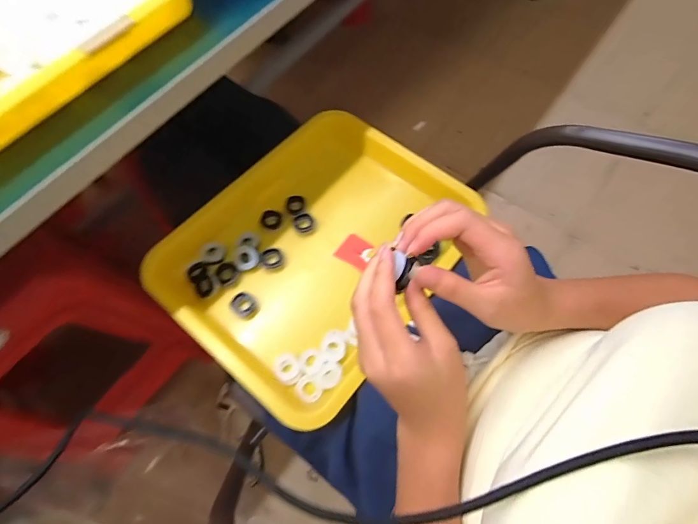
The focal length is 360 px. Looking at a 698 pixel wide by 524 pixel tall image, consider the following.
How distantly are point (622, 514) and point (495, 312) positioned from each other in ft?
0.39

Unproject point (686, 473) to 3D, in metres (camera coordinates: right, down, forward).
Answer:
(0.146, 0.091, 0.155)

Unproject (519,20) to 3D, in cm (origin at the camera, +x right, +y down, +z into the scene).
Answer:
(72.8, -103.1, 154.0)

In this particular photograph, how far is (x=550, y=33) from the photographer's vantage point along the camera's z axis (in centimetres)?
153.9

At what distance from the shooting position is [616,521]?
16.5 cm

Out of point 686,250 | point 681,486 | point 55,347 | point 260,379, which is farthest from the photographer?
point 686,250

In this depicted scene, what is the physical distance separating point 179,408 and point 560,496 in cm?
75.2

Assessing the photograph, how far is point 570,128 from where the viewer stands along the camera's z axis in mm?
398

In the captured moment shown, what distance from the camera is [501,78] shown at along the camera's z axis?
1.76m

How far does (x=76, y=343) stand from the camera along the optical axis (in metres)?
0.77

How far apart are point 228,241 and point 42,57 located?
0.22m

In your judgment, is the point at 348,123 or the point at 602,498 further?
the point at 348,123

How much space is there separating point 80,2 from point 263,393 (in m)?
0.36

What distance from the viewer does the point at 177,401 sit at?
73.8 cm

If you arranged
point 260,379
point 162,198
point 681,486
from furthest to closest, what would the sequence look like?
point 162,198 > point 260,379 > point 681,486

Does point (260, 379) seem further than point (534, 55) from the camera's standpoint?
No

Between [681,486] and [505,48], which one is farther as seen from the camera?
[505,48]

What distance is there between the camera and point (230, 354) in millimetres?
353

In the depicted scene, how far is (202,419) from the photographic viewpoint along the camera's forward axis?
0.78 m

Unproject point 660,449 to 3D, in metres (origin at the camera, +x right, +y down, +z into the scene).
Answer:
(0.140, 0.084, 0.161)

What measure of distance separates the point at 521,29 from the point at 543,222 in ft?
3.47

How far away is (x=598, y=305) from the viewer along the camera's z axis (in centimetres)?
29.1

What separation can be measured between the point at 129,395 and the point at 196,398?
138 mm
